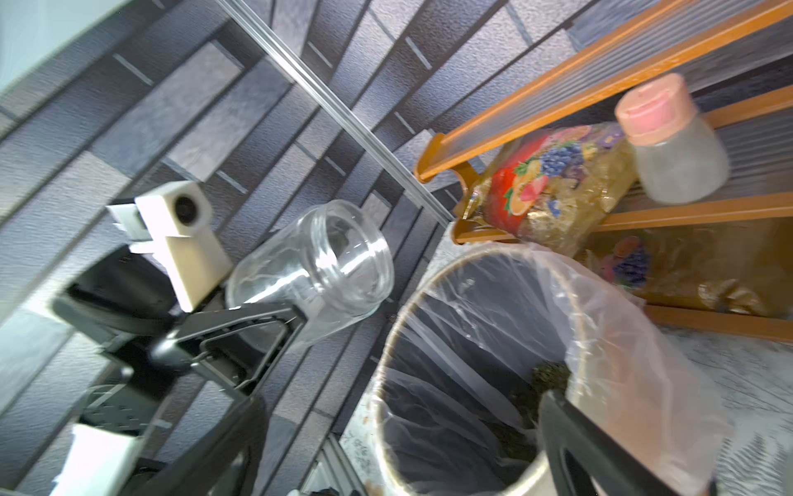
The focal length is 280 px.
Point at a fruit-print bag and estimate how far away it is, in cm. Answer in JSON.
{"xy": [557, 178], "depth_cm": 36.9}
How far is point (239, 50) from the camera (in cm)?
68.9
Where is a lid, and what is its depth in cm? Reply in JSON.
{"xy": [656, 109], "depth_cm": 24.0}
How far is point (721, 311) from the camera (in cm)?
31.6
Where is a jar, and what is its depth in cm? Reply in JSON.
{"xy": [323, 265], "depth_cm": 16.5}
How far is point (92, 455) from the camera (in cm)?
21.2
